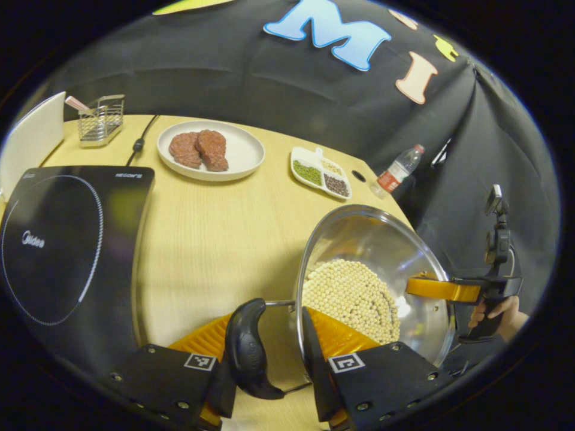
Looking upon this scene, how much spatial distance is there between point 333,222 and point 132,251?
0.203 metres

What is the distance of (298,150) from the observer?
1.577ft

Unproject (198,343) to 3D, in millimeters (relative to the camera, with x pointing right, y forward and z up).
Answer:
(-48, 74, -81)

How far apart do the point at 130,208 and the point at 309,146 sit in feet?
1.829

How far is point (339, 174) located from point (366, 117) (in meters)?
0.336

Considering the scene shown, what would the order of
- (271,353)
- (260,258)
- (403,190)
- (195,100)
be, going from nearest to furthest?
(271,353) → (260,258) → (195,100) → (403,190)

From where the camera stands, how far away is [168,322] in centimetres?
13.6

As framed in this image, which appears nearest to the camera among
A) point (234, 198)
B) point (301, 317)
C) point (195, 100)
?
point (301, 317)

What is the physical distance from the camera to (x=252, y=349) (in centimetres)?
7.8

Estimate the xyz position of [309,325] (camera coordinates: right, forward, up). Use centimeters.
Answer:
(1.5, 10.1, -7.8)

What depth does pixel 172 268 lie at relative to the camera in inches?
7.08

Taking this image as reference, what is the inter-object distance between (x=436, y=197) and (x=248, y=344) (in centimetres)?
95.6

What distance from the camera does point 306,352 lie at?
0.079 m

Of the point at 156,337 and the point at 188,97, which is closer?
the point at 156,337

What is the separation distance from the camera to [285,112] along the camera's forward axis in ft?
1.694

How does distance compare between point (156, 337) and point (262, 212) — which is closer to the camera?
point (156, 337)

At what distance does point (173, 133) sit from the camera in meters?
0.313

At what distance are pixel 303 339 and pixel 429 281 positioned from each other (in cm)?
23.6

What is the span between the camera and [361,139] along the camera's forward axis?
669mm

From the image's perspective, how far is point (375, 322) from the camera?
0.188 m

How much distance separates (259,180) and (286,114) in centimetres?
33.4

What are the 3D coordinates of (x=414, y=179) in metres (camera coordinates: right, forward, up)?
(0.663, 0.820, 0.213)

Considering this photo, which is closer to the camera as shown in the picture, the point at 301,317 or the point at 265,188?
the point at 301,317
